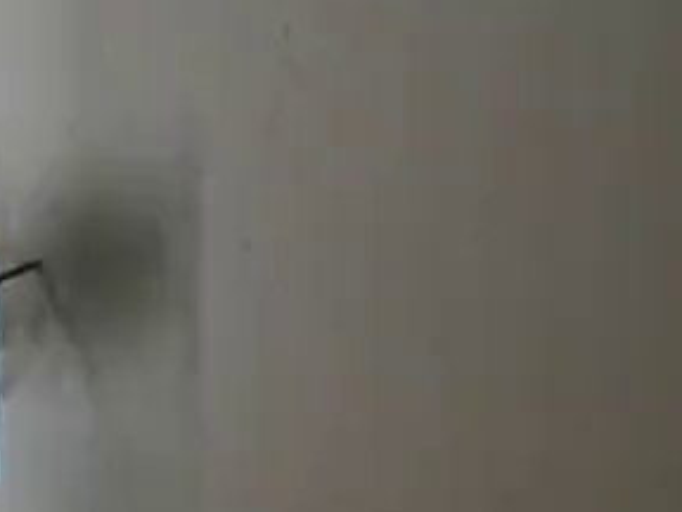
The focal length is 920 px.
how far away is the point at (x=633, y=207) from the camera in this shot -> Estimated at 613 mm.
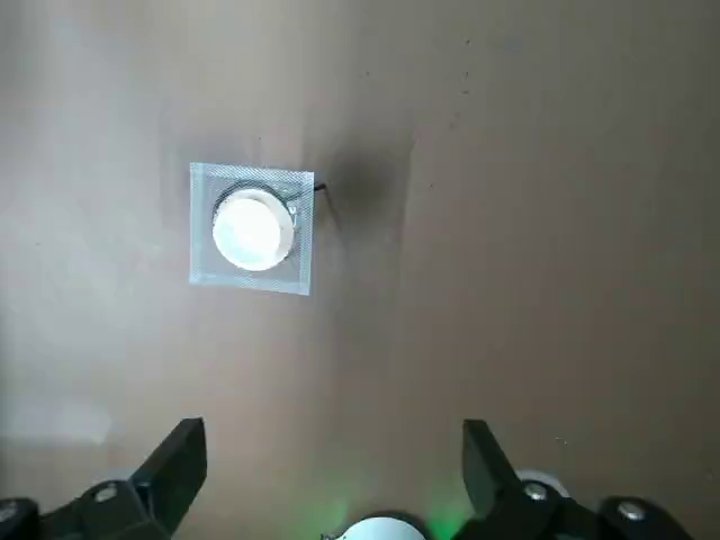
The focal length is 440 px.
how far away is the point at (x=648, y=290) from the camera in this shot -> Estimated at 569 mm.
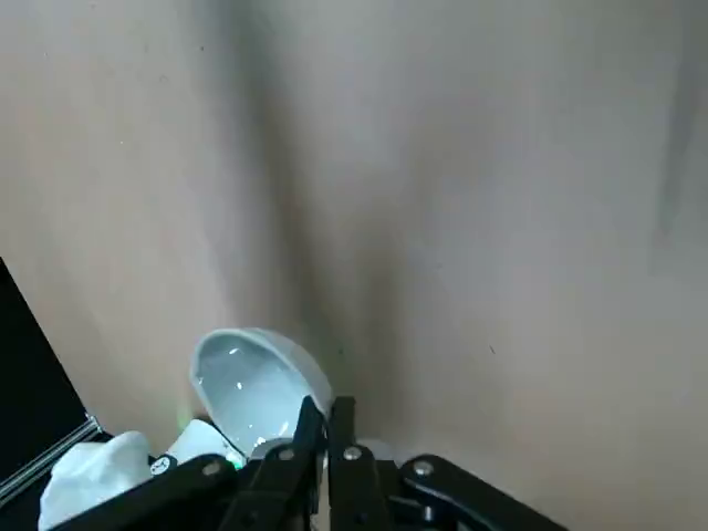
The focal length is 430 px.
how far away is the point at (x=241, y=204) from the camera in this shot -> Estimated at 542 mm.
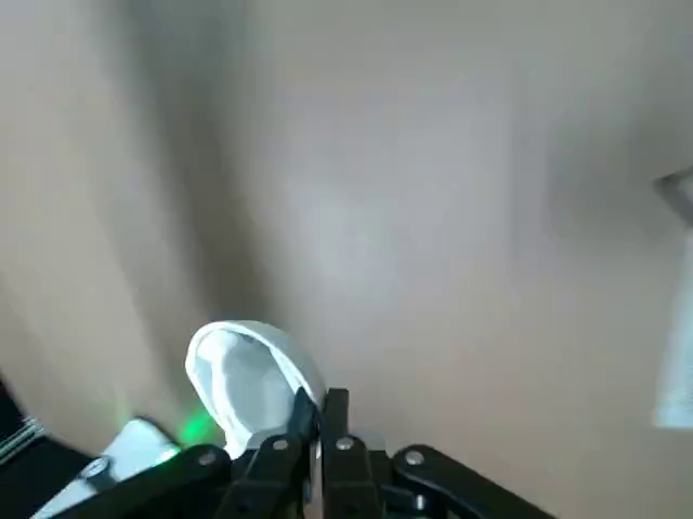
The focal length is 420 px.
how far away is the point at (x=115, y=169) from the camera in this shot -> Estimated at 559 mm.
